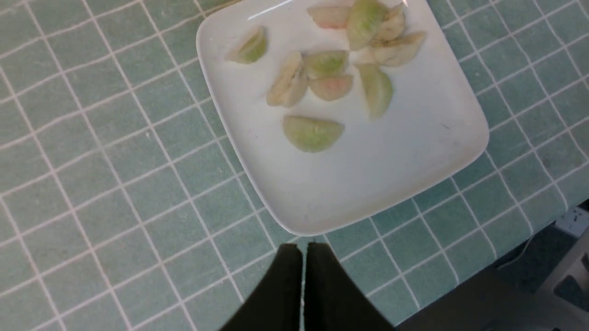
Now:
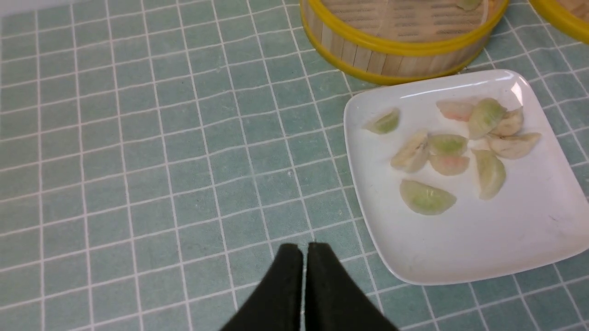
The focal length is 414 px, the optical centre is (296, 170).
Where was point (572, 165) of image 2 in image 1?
[460, 60]
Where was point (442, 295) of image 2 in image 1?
[342, 234]
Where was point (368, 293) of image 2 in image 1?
[266, 253]
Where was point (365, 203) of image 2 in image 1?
[245, 155]
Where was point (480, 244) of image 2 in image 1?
[375, 171]
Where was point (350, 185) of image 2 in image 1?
[225, 135]
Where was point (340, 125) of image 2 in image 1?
[196, 60]
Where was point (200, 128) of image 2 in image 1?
[13, 97]
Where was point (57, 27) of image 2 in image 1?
out of view
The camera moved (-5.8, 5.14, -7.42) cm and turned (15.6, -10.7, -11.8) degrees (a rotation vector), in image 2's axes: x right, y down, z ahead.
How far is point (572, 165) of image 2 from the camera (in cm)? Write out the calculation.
Match in image 1: (460, 60)
Lens distortion: small
With the camera's turn undone = (460, 60) rotated by (-15.6, 10.7, 11.8) degrees = (561, 216)
Parallax in y = 216 - 165 = 51 px
Pixels from centre = 216 - 170 = 46 px
Depth = (focal length × move down - pixels from centre × move ahead) / parallax = (414 × 5.14 - 46 × (-7.42)) / 51 = (2127.96 - (-341.32)) / 51 = 2469.28 / 51 = 48.4 cm
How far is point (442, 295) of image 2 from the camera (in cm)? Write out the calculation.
Match in image 1: (342, 234)
Lens distortion: small
With the camera's turn undone = (342, 234) rotated by (-15.6, 10.7, 11.8) degrees = (402, 380)
Parallax in y = 380 - 295 = 85 px
Pixels from centre = 380 - 170 = 210 px
Depth = (focal length × move down - pixels from centre × move ahead) / parallax = (414 × 5.14 - 210 × (-7.42)) / 85 = (2127.96 - (-1558.2)) / 85 = 3686.16 / 85 = 43.4 cm
